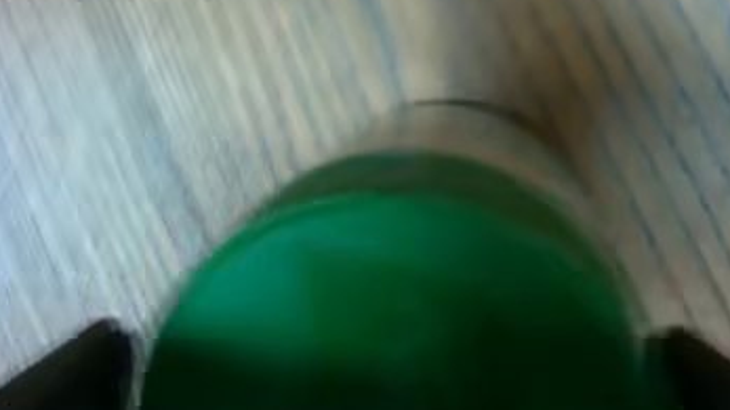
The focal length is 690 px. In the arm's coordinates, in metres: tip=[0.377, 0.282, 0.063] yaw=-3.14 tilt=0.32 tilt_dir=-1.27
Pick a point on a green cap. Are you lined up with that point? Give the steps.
Green cap: pixel (398, 333)
Going straight down, the gripper lands at: (406, 358)
Error right in the image: about 0.001 m
Error up in the image: about 0.014 m
Image right, in the arm's axes = (cos(yaw), sin(yaw)) = (cos(-3.14), sin(-3.14)) = (-1.000, -0.002)
Image up, in the arm's axes = (-sin(yaw), cos(yaw)) = (0.002, -1.000)
Move = error right * image right + error up * image up = 0.001 * (-1.000, -0.002) + 0.014 * (0.002, -1.000) = (-0.001, -0.014) m
New position = tip + move = (0.377, 0.282) + (-0.001, -0.014) = (0.376, 0.268) m
Distance to move = sqrt((-0.001)^2 + (-0.014)^2) = 0.014 m
Lined up (within 0.02 m)? 0.014 < 0.02, so yes
